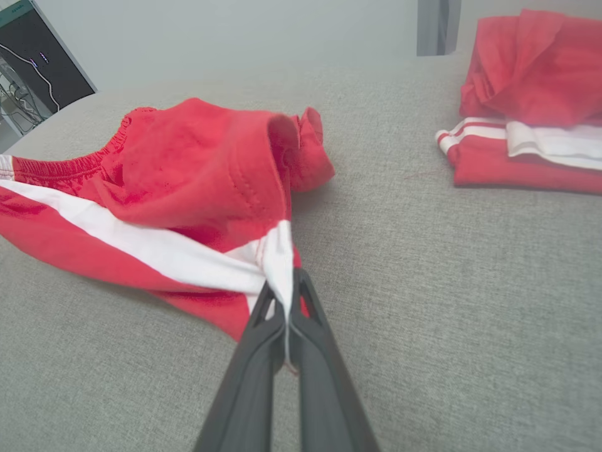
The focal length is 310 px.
<question>Is pixel [88, 201] nearer the camera than pixel [554, 411], or is it the reverse?
1. pixel [554, 411] 2. pixel [88, 201]</question>
<answer>1</answer>
<question>Pixel [339, 260] and pixel [80, 285]: distance?
1. 12 centimetres 2. 31 centimetres 3. 19 centimetres</question>
<answer>3</answer>
<question>What's the depth of pixel [80, 285] in this frame?
1. 22 centimetres 2. 15 centimetres</question>
<answer>1</answer>
<question>the camera and pixel [540, 159] less than 40 centimetres apart?
1. No 2. Yes</question>
<answer>2</answer>
<question>Pixel [590, 422] further away than pixel [339, 260]?
1. Yes 2. No</question>
<answer>2</answer>
<question>What's the distance from my viewpoint to pixel [548, 422]?
1. 12 centimetres 2. 21 centimetres</question>
<answer>1</answer>
<question>how far away is pixel [540, 159] from pixel [590, 422]
1. 7 centimetres 2. 23 centimetres 3. 13 centimetres</question>
<answer>3</answer>
